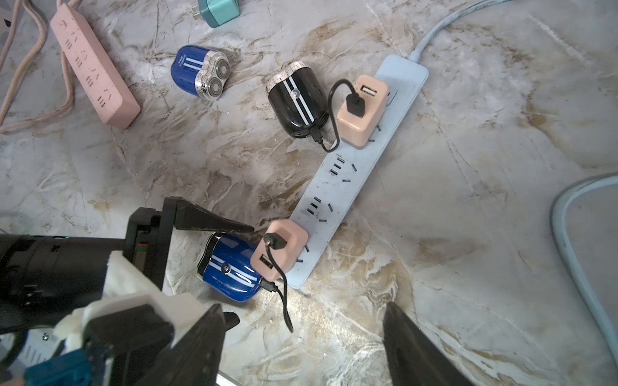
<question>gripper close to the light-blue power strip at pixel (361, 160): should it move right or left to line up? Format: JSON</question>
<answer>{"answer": "right"}</answer>
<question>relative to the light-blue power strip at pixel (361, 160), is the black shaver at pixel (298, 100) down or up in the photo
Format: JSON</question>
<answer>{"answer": "up"}</answer>
